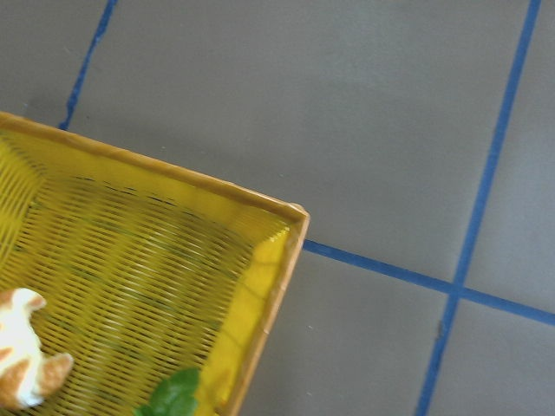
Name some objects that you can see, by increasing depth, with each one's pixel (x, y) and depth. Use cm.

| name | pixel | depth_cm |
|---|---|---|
| orange and white toy | [27, 377] | 32.5 |
| green leaf | [183, 383] | 33.9 |
| yellow plastic basket | [146, 269] | 36.4 |

